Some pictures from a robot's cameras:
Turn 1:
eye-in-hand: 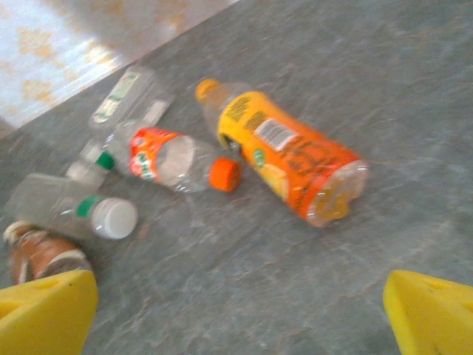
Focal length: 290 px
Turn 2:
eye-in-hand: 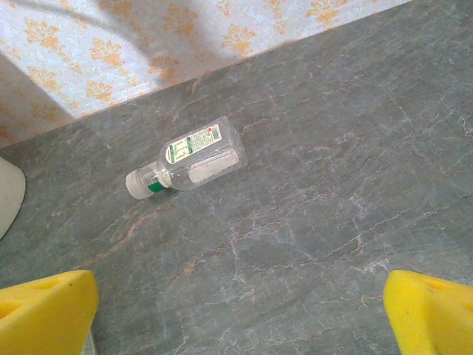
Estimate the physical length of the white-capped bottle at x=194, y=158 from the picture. ~163 mm
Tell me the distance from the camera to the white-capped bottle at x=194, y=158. ~352 mm
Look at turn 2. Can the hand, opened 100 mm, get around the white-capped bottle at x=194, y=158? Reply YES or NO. YES
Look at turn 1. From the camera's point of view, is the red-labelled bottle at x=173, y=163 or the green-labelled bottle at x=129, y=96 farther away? The green-labelled bottle
